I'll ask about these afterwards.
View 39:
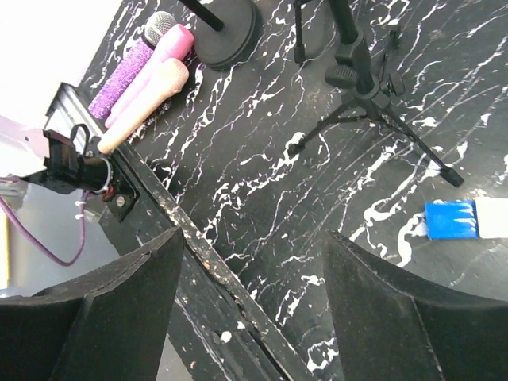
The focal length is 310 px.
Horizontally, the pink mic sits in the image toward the left.
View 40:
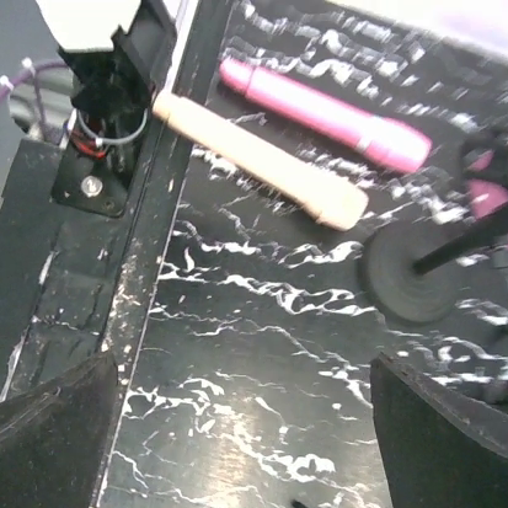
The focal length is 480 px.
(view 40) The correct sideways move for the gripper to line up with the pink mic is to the right.
